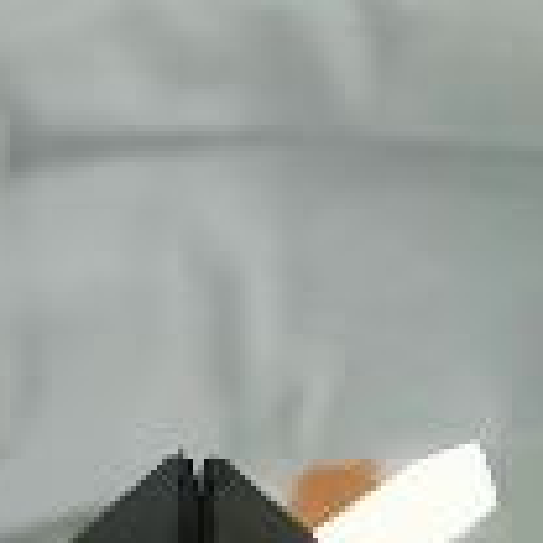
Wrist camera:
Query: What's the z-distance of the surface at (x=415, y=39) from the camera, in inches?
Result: 15.9 in
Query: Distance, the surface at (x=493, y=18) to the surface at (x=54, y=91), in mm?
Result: 172 mm
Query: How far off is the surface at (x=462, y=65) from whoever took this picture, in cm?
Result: 41.8 cm
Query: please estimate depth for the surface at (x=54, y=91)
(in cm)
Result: 32.3 cm
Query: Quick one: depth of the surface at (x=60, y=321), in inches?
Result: 12.7 in
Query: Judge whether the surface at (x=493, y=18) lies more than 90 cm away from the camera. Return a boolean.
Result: False
